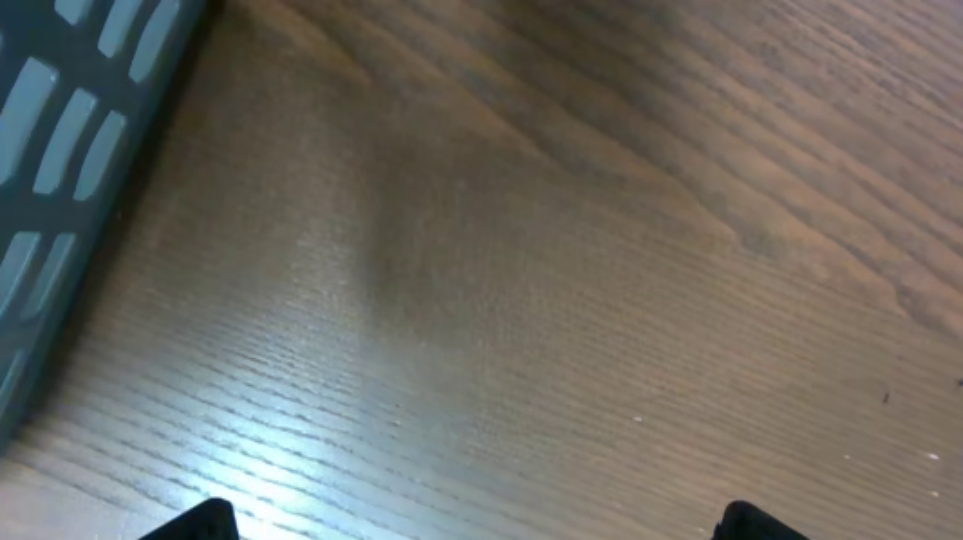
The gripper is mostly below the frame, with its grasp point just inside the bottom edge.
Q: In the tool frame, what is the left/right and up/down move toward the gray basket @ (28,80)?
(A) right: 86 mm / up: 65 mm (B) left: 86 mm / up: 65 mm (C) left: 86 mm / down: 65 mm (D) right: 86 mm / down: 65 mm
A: B
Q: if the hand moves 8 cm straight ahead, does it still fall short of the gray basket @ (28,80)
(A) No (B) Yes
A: A
